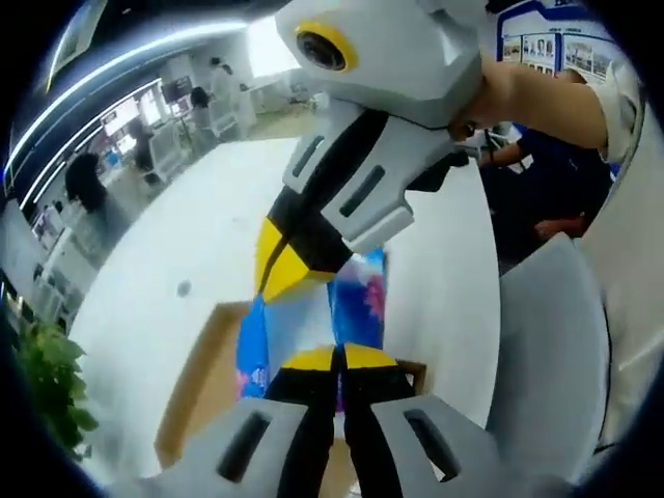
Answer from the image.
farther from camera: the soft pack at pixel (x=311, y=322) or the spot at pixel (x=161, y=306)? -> spot at pixel (x=161, y=306)
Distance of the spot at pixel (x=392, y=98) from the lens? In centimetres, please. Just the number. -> 6.7
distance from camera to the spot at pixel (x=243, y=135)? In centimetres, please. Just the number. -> 293.3
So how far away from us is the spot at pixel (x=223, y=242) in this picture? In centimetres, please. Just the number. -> 45.8
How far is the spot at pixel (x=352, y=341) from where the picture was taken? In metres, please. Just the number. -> 0.115
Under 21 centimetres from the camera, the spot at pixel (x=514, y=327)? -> no
